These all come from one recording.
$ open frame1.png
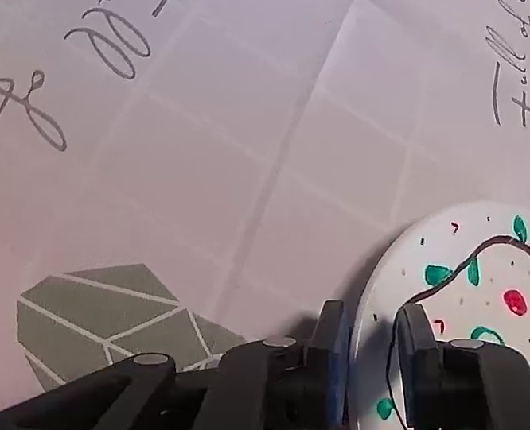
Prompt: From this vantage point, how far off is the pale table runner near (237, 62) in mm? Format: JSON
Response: {"value_mm": 193}

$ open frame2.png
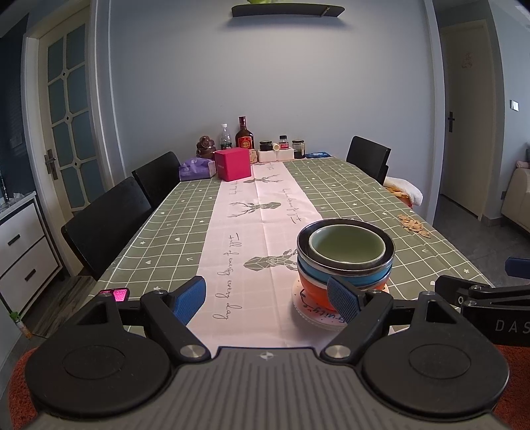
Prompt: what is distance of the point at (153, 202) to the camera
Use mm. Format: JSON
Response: {"value_mm": 856}

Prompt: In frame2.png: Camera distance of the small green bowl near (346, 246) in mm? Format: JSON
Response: {"value_mm": 309}

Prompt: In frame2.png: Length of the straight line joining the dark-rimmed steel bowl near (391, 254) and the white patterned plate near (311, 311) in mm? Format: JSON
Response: {"value_mm": 129}

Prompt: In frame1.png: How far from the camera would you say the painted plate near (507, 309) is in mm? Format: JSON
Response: {"value_mm": 187}

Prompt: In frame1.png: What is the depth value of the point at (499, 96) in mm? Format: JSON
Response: {"value_mm": 244}

